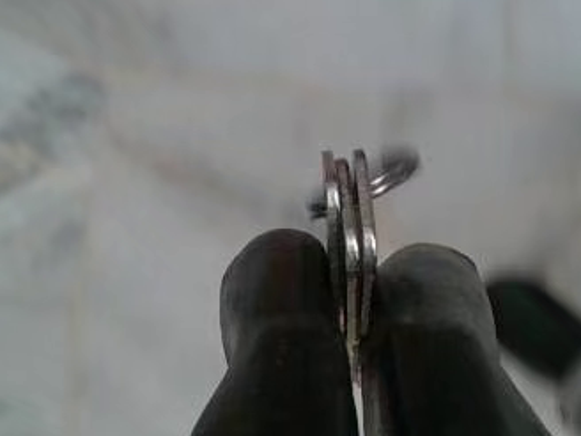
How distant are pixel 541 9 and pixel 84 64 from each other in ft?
1.476

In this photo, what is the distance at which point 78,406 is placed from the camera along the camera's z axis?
74.3cm

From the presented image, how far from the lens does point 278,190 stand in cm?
69.1

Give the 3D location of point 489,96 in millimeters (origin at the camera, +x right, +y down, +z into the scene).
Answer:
(181, -110, 652)

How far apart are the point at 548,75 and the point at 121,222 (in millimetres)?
433

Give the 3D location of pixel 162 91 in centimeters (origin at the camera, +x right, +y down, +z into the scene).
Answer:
(-12.9, -12.6, 72.2)

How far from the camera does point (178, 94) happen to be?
0.718m

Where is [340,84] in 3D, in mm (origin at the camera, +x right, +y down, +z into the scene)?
(48, -126, 682)

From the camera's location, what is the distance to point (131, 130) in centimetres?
72.9

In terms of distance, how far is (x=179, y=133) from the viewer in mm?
717

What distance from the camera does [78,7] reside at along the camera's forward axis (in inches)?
29.56

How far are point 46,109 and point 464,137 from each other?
42.8 centimetres

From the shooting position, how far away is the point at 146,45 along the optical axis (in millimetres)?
729

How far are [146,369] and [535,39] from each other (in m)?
0.489

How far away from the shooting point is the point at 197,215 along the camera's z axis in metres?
0.710

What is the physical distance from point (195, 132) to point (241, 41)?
9.9 cm

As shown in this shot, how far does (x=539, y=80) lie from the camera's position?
643 mm

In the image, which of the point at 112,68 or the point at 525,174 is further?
the point at 112,68

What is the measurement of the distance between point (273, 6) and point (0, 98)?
1.023 ft

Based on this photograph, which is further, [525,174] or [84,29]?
[84,29]

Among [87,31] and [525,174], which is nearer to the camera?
[525,174]
